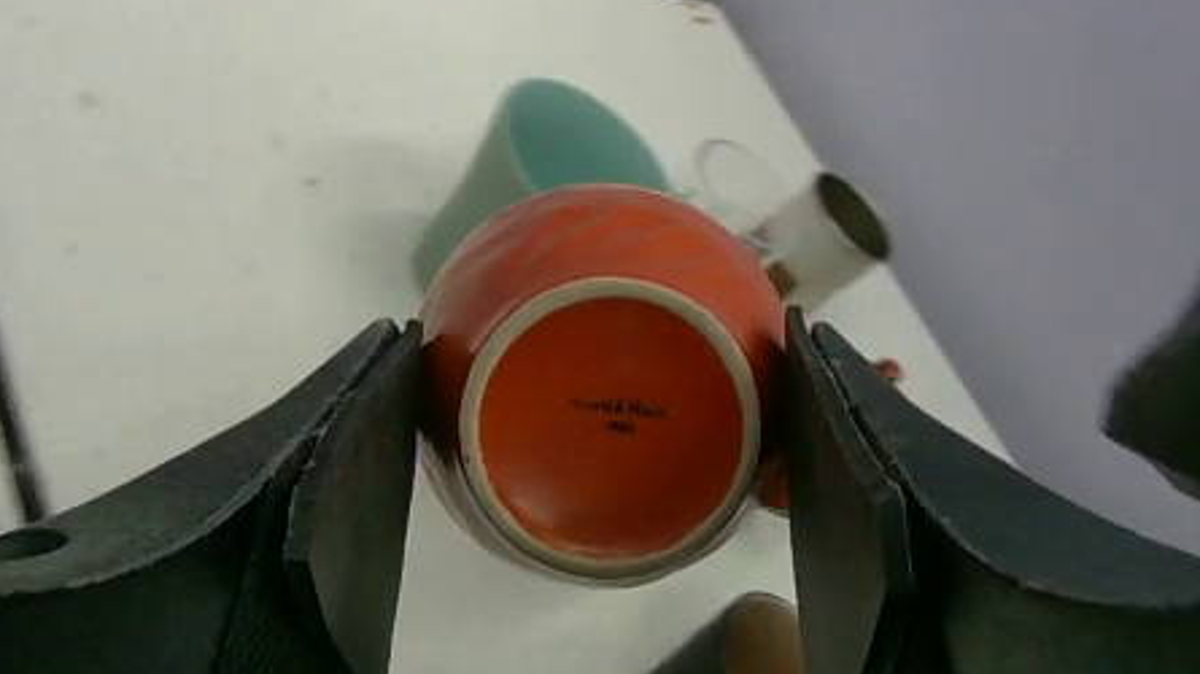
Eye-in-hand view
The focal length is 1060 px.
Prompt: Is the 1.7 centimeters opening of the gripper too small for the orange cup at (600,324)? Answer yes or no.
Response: yes

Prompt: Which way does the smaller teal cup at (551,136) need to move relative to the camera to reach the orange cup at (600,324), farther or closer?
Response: closer

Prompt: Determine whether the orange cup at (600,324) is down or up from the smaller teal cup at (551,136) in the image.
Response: down

